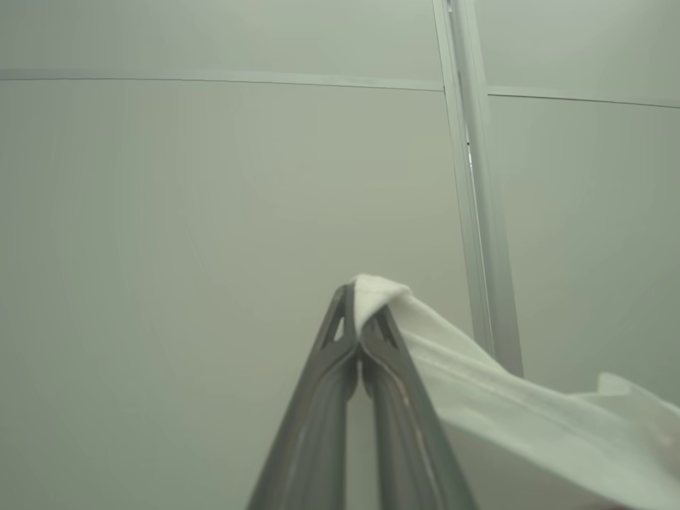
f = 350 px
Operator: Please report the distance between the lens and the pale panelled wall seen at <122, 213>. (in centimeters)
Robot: 42.4 centimeters
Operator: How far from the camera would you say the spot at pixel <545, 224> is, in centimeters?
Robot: 48.7 centimeters
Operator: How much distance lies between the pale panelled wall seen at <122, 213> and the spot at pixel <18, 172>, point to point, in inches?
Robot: 4.9 inches
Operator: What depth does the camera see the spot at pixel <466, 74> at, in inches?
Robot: 20.0 inches
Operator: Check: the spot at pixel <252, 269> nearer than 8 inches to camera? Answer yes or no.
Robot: no
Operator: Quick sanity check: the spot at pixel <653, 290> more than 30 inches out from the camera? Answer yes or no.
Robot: no
